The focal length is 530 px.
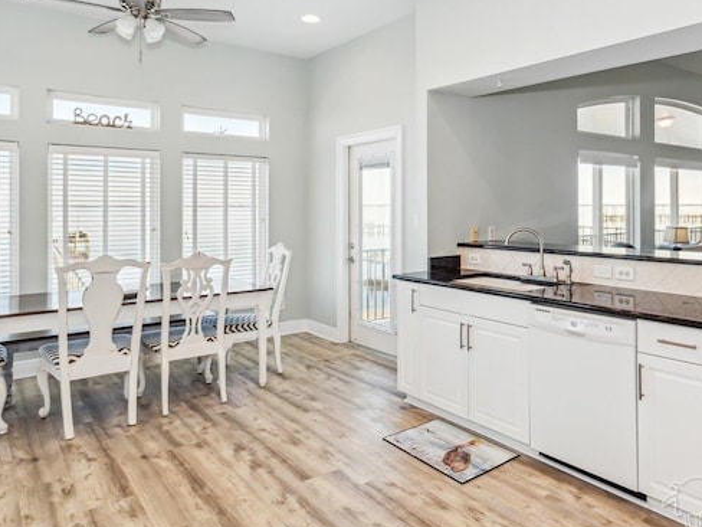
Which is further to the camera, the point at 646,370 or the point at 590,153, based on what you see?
the point at 590,153

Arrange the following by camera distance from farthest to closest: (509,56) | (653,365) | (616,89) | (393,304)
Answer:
1. (616,89)
2. (393,304)
3. (509,56)
4. (653,365)

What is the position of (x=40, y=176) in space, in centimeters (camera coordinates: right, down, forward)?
(-272, -76, 460)

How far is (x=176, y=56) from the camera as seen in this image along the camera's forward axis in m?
5.27

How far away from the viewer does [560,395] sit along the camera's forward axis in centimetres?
286

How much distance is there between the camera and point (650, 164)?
6.81 m

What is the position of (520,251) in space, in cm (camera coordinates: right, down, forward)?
(122, -9, 388)

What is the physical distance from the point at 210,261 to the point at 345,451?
1.59 m

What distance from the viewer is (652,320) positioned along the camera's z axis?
2.46m

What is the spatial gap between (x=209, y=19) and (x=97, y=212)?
2.21 meters

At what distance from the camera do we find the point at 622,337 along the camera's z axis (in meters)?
2.57

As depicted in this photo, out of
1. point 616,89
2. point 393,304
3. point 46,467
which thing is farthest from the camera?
point 616,89

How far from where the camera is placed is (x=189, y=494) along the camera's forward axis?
270 centimetres

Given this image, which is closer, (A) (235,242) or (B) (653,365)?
(B) (653,365)

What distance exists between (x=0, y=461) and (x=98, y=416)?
740 millimetres

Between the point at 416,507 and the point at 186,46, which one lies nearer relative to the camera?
the point at 416,507

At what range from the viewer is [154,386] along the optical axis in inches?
173

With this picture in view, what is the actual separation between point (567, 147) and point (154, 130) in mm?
4268

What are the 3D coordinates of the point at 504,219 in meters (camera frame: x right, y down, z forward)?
(1.39, -0.40, 4.88)

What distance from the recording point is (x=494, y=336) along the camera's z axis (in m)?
3.23

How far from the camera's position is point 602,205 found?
20.6ft

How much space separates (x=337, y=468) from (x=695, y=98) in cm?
728

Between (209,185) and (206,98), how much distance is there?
2.93 ft
